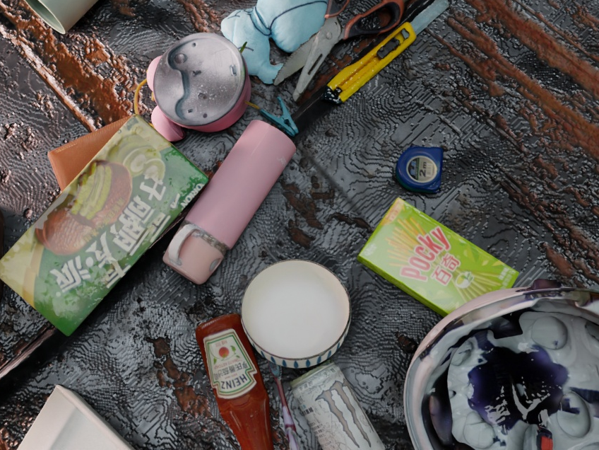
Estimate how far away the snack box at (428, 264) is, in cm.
73.2
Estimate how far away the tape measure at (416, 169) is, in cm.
76.7
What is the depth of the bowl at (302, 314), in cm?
70.4
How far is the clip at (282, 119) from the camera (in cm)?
80.8
